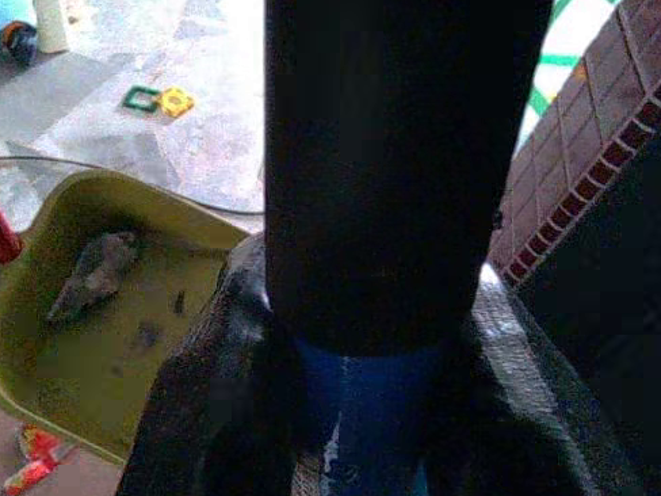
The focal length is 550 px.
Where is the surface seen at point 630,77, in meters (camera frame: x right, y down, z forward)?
(0.240, -0.136, 0.443)

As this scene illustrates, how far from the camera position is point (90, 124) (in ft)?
3.692

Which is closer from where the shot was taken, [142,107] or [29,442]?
[29,442]

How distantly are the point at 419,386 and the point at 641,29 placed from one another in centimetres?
49.3

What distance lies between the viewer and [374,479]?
0.080 metres

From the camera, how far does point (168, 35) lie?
4.489 ft

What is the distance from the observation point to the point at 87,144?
3.568ft

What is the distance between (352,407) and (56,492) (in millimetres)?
831

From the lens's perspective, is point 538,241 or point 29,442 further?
point 29,442

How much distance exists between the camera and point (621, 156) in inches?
17.25

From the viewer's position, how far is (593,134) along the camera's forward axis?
18.73 inches

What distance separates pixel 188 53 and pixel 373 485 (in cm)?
141.4

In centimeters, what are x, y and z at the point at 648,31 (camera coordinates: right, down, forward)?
(25.1, -17.1, 43.7)

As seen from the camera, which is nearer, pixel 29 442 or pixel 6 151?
pixel 29 442

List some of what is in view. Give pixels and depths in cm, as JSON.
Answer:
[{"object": "blue broom handle", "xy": [358, 445], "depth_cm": 7.4}]

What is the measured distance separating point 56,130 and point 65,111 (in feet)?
0.211

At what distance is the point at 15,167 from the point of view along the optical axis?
39.90 inches

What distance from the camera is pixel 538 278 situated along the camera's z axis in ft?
1.859
